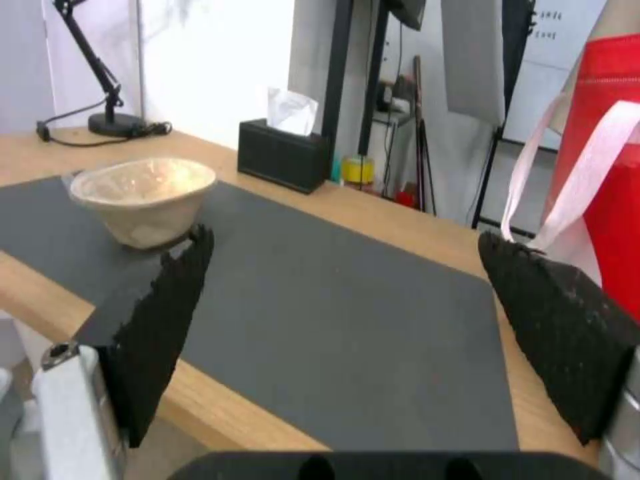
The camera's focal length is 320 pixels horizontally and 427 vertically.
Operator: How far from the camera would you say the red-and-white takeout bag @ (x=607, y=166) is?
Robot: 0.251 m.
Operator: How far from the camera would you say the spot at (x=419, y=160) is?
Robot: 2.822 m.
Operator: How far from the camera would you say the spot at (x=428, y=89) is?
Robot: 2.929 m.
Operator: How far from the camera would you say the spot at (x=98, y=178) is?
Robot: 0.456 m.
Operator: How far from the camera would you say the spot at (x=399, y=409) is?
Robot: 0.329 m.
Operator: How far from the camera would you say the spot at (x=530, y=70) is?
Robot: 2.445 m.
